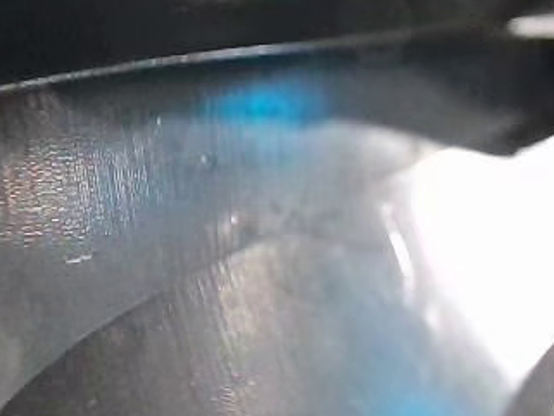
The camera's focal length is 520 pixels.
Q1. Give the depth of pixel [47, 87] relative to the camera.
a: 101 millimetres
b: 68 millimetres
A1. b

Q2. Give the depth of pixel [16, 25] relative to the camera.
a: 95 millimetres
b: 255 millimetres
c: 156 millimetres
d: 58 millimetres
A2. d

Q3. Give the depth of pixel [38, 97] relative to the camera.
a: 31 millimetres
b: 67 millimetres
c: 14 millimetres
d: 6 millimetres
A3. b

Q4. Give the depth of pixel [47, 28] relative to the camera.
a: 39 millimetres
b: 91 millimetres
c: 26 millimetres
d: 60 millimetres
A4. d

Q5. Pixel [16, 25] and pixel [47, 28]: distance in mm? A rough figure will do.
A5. 3 millimetres.

